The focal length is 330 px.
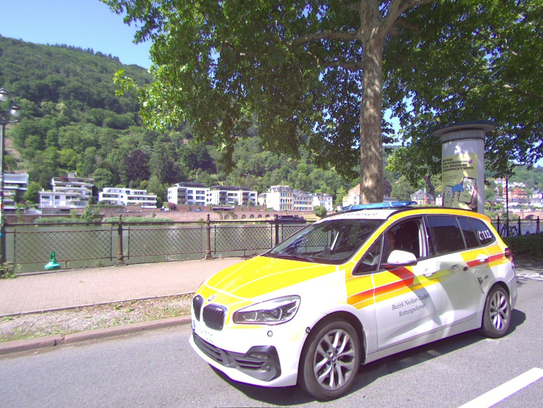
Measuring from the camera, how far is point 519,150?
76.8ft

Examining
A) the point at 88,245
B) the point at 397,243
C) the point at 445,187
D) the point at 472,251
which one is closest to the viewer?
the point at 397,243

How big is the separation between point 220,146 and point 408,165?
17.2 metres

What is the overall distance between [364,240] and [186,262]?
525cm

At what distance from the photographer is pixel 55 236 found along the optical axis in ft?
25.7

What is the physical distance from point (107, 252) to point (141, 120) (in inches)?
134

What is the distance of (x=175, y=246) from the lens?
30.8 feet

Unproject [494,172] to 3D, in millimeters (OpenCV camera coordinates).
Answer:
(13913, -1890, 21596)

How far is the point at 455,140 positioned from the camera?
1119 cm

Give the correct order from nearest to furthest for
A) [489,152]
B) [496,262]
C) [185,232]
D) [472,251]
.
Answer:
[472,251], [496,262], [185,232], [489,152]

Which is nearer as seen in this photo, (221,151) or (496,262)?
(496,262)

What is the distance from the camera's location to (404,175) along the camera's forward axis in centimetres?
2329

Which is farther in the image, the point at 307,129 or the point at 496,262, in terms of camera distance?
the point at 307,129

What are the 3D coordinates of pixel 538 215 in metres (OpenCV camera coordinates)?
(17.34, 0.74, 22.62)

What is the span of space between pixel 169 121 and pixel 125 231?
3.05m

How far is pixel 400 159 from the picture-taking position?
22106mm

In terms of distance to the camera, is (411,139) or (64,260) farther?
(411,139)

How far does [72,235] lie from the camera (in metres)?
8.04

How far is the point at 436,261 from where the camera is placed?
12.2 ft

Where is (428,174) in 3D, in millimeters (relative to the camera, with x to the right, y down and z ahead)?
(9065, -1653, 19802)

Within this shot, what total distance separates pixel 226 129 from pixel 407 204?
683 centimetres

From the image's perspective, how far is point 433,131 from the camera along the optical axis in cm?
1209

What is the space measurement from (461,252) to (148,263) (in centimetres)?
717
